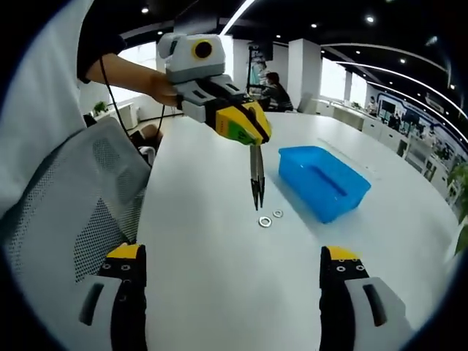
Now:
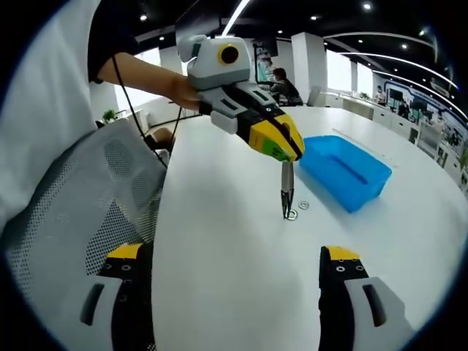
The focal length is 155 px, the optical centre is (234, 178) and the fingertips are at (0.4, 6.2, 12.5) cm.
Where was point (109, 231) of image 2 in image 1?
[95, 228]
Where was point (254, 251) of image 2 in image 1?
[228, 253]
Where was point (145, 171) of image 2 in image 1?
[129, 169]
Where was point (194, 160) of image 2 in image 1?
[179, 159]
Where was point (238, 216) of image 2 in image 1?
[215, 219]
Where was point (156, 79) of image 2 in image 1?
[137, 77]
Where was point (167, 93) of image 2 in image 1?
[147, 91]
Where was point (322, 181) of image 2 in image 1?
[299, 191]
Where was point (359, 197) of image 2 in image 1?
[335, 209]
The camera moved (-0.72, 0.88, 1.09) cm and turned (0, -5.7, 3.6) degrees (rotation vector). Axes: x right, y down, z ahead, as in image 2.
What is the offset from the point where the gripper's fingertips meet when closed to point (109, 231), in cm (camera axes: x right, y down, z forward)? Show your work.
Match in image 1: (95, 228)
Lens distortion: too large to triangulate
Estimated depth ≈ 15.5 cm
Right of the camera ≈ -17.7 cm
Down from the camera ≈ 7.4 cm
From the fingertips = (right, down, depth) - fingertips = (-17.7, 7.4, 15.5) - (0.4, 6.2, 12.5) = (-18.1, 1.2, 3.0) cm
If I closed now, would that point be between the fingertips? no
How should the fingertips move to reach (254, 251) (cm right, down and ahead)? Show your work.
Match in image 1: (228, 253)
Lens distortion: small
Without the rotation = (228, 253) rotated by (0, 5.7, -3.6) degrees = (248, 253)
Shift in x = 248 - 254 = -6 px, too small to triangulate
Estimated depth ≈ 15.7 cm
Right of the camera ≈ 2.2 cm
Down from the camera ≈ 8.1 cm
From the fingertips = (right, down, depth) - fingertips = (2.2, 8.1, 15.7) - (0.4, 6.2, 12.5) = (1.8, 1.9, 3.2) cm
If I closed now, would that point be between the fingertips? no
